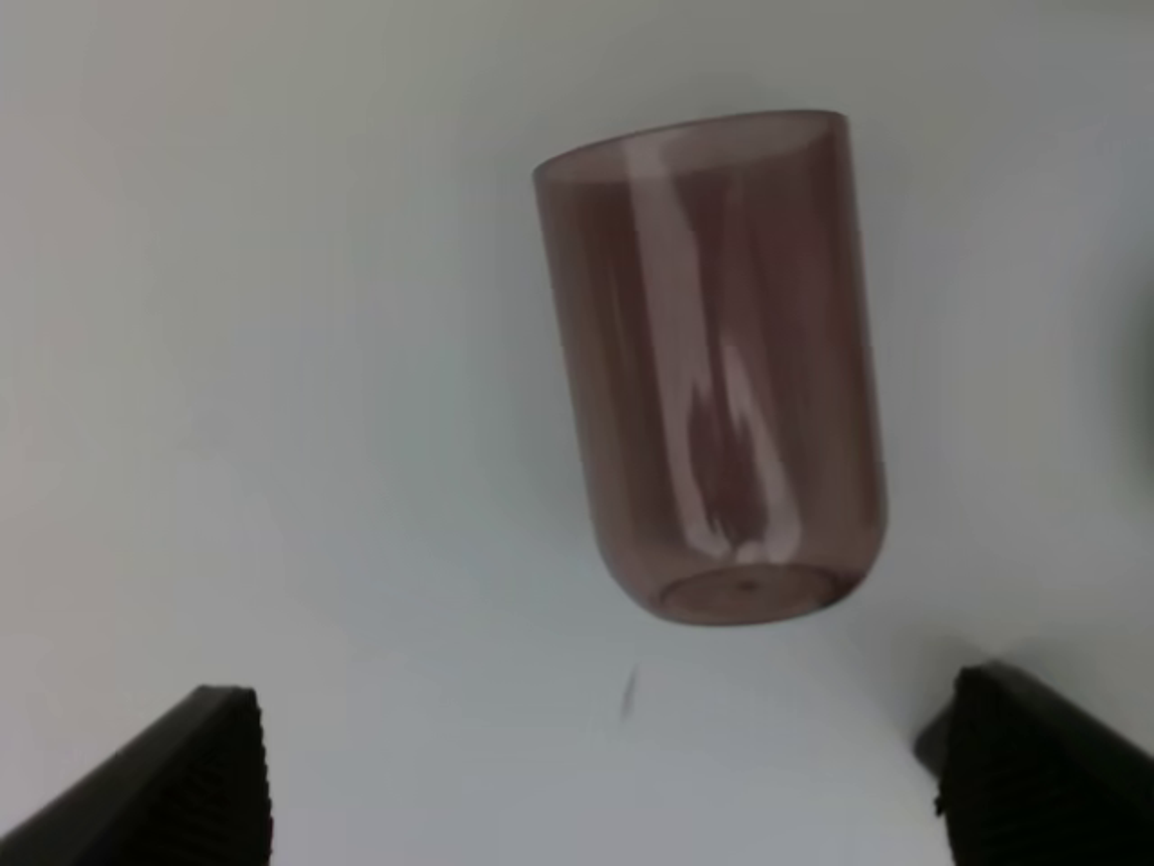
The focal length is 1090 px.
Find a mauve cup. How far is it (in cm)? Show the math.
Location: (704, 239)
Endpoints: (686, 125), (761, 621)
Apparent size = √((761 − 686)² + (621 − 125)²) = 502 px
Actual size ≈ 10.7 cm
Distance = focal length × actual size ÷ apparent size = 1090 × 10.7 ÷ 502 = 23.2 cm
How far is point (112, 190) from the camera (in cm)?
28.2
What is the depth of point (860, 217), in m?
0.29
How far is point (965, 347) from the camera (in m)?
0.29
